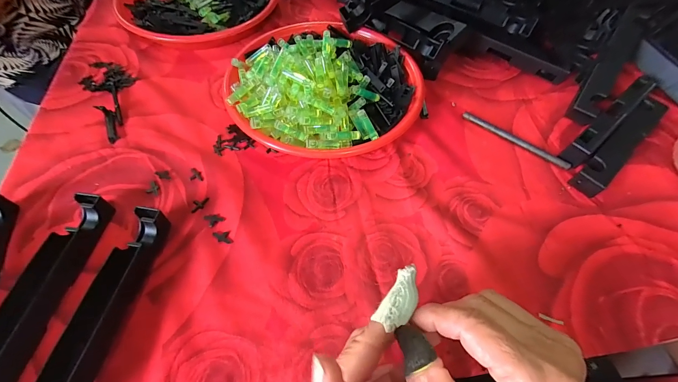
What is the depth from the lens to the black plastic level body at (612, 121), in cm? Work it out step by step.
Opposite edges: (651, 77), (564, 168)
Real span across the view ≈ 16.2 cm
Apparent span = √((651 - 564)² + (168 - 77)²) = 126 px
Focal length ≈ 310 px
Distance = focal length · real span / apparent span = 310 · 16.2 / 126 = 39.9 cm
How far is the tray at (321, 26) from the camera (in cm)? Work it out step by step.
Opposite edges: (223, 89), (425, 89)
Real span across the view ≈ 26.6 cm
Apparent span = 425 - 223 = 202 px
Distance = focal length · real span / apparent span = 310 · 26.6 / 202 = 40.8 cm
